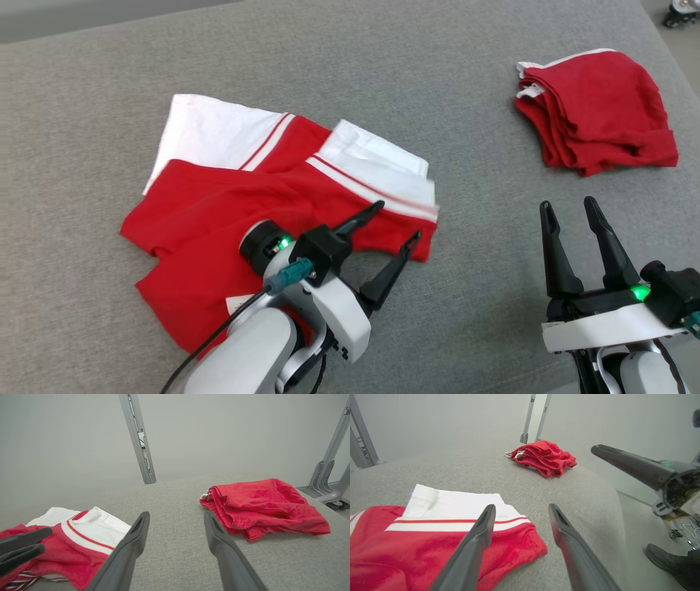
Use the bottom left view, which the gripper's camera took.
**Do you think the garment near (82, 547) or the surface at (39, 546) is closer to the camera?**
surface at (39, 546)

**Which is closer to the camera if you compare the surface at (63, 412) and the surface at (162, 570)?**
surface at (162, 570)

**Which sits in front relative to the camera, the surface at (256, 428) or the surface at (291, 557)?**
surface at (291, 557)

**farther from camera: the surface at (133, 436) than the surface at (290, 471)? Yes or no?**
No.

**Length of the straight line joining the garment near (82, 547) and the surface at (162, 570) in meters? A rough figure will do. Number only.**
0.12

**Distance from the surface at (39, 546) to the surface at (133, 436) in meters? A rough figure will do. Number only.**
0.58

